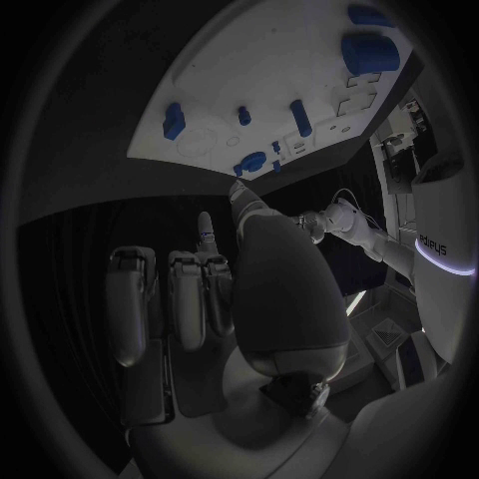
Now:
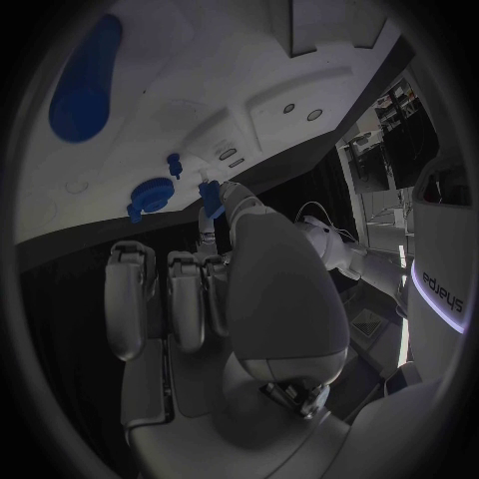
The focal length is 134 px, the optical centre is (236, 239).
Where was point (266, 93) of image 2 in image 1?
[324, 121]
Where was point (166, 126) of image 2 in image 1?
[283, 128]
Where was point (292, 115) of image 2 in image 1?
[334, 130]
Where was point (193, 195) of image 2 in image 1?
[266, 169]
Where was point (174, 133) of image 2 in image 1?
[283, 132]
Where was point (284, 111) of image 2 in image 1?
[330, 128]
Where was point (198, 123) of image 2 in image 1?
[294, 130]
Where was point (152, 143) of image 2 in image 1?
[274, 133]
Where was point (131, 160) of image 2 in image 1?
[261, 138]
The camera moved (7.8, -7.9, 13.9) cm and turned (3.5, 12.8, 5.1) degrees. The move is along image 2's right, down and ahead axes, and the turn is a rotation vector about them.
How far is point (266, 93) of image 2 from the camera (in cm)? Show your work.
In image 1: (324, 121)
Lens distortion: too large to triangulate
Depth by eye ≈ 8.8 cm
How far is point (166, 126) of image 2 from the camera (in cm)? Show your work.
In image 1: (283, 128)
Lens distortion: too large to triangulate
Depth by eye ≈ 8.3 cm
